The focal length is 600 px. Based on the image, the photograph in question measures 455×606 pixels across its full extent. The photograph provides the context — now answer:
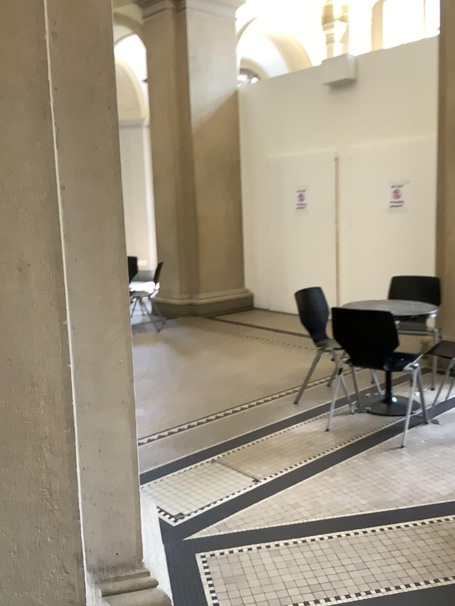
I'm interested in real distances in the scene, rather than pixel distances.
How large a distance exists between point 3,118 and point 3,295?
466 mm

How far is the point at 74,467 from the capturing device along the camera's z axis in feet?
5.81

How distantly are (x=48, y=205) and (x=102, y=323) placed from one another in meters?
0.42

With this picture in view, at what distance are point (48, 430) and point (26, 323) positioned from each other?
310 millimetres

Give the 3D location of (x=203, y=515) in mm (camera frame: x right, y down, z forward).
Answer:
(-111, 987, 2846)

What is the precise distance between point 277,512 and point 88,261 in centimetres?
163

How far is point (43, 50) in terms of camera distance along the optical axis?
156cm

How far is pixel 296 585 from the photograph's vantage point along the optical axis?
231 cm

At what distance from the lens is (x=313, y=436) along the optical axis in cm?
377

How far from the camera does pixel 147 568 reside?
2.29 metres

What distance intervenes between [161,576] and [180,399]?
221 cm

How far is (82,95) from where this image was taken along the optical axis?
1.77 meters

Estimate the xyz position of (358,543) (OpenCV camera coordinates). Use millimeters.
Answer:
(554, 1015, 2571)

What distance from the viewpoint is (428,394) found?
4395 mm

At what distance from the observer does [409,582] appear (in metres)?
2.31

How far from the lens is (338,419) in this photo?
4.03 meters

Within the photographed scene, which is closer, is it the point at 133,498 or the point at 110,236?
the point at 110,236

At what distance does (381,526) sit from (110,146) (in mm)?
1983

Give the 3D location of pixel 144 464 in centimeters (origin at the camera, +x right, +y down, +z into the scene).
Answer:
(-47, 91, 346)
